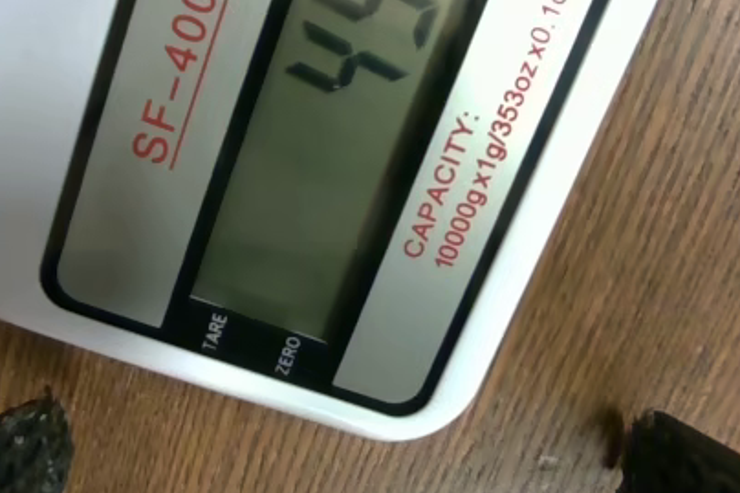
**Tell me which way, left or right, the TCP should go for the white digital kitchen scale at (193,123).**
Left

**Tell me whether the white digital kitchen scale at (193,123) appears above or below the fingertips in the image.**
Above

